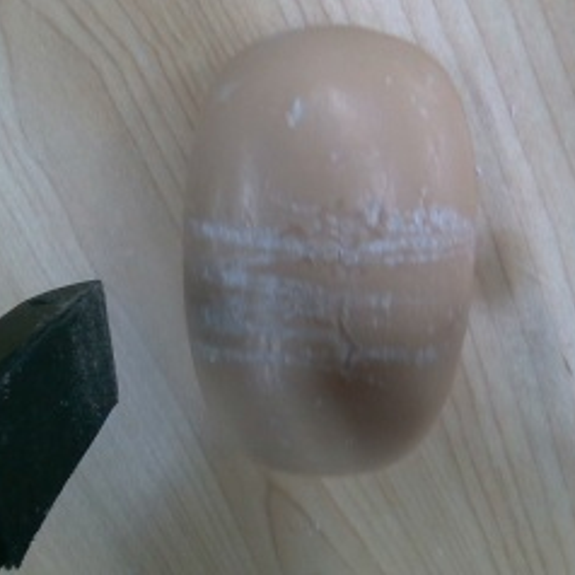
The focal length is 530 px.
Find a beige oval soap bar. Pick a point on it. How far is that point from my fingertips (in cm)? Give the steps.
Where the fingertips would meet: pixel (371, 315), depth ~ 11.2 cm
Beige oval soap bar: pixel (332, 204), depth ~ 7.6 cm
Ahead = object depth - fingertip depth = 7.6 - 11.2 = -3.6 cm
Right of the fingertips ~ -0.9 cm
Down from the fingertips ~ -1.8 cm
Straight-line distance = sqrt(ahead**2 + right**2 + down**2) = sqrt((-3.6)**2 + (-0.9)**2 + (-1.8)**2) = 4.1 cm
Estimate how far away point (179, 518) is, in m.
0.136
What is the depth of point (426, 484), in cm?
13.4
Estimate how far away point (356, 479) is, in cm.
13.4
